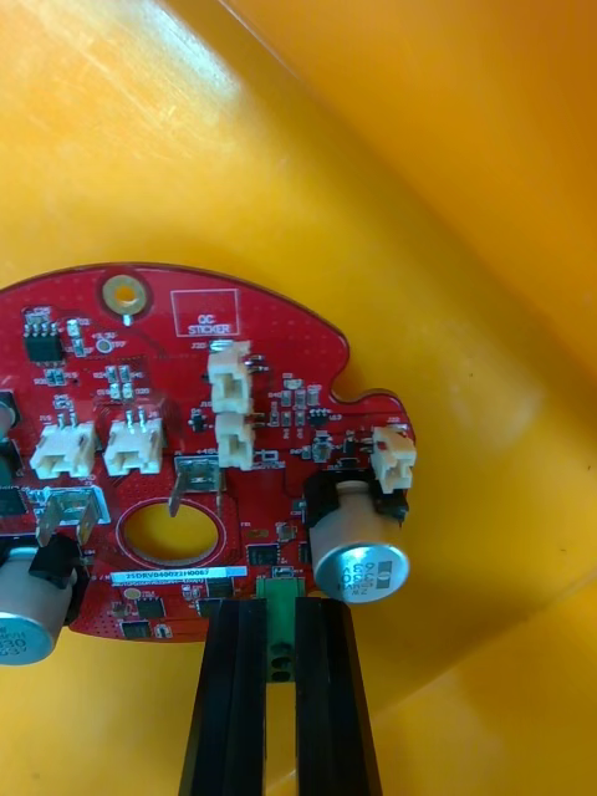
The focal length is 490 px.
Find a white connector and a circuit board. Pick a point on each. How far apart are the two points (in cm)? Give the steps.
White connector: at (392, 460), depth ≈ 8.1 cm
Circuit board: at (100, 396), depth ≈ 8.1 cm
Offset across the image ≈ 5.0 cm
Depth offset = 8.1 - 8.1 = 0.0 cm
Total distance = √(offset across the image² + depth offset²) = √(5.0² + 0.0²) = 5.0 cm
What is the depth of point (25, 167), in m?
0.077
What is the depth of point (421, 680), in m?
0.125
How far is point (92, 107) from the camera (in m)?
0.074
